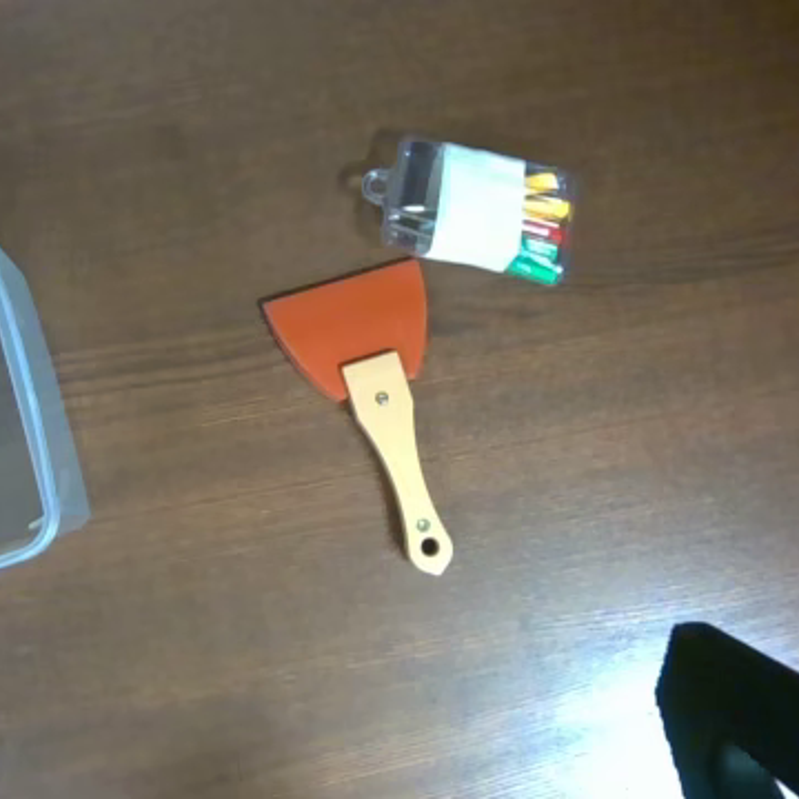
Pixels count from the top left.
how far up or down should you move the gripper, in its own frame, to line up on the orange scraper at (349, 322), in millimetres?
Down 68 mm
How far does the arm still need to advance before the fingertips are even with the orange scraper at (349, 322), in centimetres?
34.2 cm
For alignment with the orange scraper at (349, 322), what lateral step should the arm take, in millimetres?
Right 26 mm
